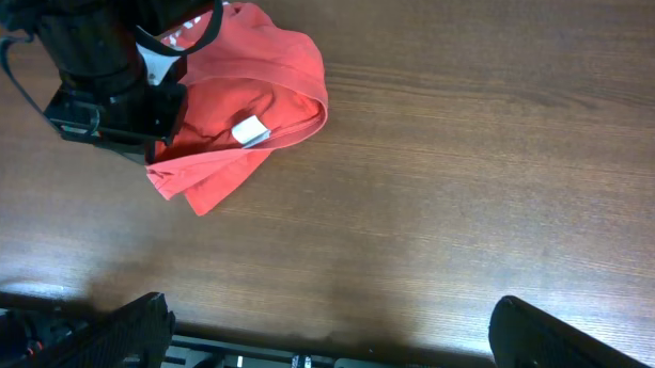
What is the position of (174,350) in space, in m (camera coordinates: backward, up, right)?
(-0.413, -0.200, -0.183)

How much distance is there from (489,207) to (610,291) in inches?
6.32

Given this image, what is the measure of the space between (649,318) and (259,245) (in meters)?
0.45

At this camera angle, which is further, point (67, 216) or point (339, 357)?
point (67, 216)

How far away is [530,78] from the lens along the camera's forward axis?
0.42 metres

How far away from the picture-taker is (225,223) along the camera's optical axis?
1.455 ft

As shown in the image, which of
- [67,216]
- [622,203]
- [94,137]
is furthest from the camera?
[67,216]

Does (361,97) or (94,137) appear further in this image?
(361,97)

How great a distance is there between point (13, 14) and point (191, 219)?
0.29 metres

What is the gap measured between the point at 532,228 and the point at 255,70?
36.4cm

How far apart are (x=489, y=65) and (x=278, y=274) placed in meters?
0.37

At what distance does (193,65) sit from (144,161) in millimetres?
126

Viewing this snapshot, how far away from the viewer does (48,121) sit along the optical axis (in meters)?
0.29

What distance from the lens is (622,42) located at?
417 mm

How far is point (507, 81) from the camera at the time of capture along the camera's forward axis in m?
0.43

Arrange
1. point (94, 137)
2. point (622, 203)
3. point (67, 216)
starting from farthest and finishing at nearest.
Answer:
point (67, 216), point (622, 203), point (94, 137)

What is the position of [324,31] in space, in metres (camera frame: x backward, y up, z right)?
(-0.459, 0.202, -0.004)

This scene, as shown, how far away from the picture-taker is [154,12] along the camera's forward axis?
0.815 feet

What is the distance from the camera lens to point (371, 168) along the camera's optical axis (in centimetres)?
43.2

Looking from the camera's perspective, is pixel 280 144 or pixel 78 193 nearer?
pixel 280 144

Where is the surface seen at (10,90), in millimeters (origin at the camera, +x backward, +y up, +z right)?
(-500, 136, -459)

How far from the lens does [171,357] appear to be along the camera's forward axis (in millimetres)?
412

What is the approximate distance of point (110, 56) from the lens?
0.24 meters
